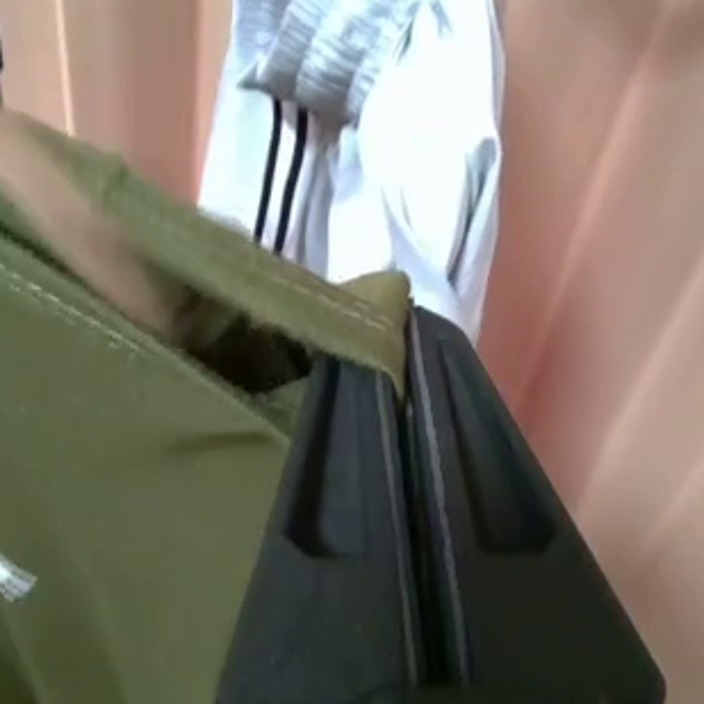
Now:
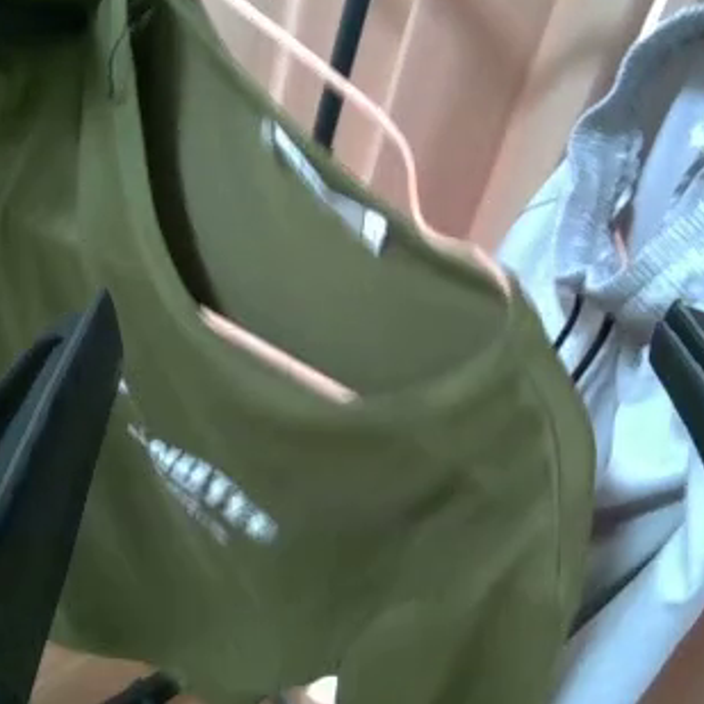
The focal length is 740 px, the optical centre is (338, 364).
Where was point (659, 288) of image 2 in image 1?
[318, 52]
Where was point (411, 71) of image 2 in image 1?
out of view
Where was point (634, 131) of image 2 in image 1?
out of view
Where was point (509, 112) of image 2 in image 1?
out of view
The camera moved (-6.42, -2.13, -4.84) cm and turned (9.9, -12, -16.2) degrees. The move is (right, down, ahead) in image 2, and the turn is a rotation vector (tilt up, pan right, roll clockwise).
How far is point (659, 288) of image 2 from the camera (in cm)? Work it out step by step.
Same point in image 1: (318, 52)
Lens distortion: small
With the camera's turn undone = (318, 52) rotated by (-9.9, 12, 16.2) degrees = (538, 214)
Shift in x = 538 - 659 = -121 px
Pixels from centre = 538 - 338 = 200 px
Depth = (focal length * move right - pixels from centre * move ahead) / shift = (740 * (-6.42) - 200 * (-4.84)) / (-121) = (-4750.8 - (-968)) / (-121) = -3782.8 / (-121) = 31.3 cm
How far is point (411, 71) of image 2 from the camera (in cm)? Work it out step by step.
Same point in image 1: out of view, so can't triangulate
Estimated depth ≈ 72.2 cm
